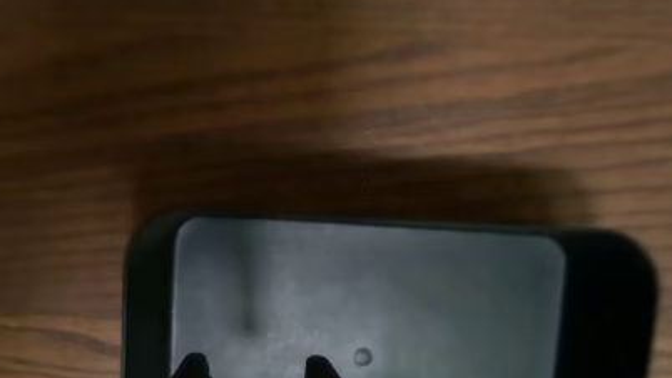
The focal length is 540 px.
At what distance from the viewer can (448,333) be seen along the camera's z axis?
23.4cm

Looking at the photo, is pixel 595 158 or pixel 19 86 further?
pixel 595 158

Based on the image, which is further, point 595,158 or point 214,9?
point 595,158

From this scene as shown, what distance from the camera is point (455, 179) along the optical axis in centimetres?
23.2

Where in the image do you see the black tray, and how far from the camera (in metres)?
(435,321), 0.233 metres

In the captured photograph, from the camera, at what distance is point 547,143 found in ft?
0.772

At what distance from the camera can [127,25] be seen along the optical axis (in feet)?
0.684

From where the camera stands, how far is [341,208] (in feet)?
0.743

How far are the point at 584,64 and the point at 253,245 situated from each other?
0.503ft

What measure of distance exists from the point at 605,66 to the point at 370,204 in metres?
0.111

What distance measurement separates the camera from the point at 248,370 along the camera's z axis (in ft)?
0.729

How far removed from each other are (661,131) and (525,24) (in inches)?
2.81

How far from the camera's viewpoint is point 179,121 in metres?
0.214

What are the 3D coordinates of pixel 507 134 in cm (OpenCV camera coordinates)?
(6.9, -2.2, 23.3)

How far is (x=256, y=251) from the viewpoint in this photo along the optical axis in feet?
0.720

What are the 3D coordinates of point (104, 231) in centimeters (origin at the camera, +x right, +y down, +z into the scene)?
(-9.6, 1.8, 21.5)
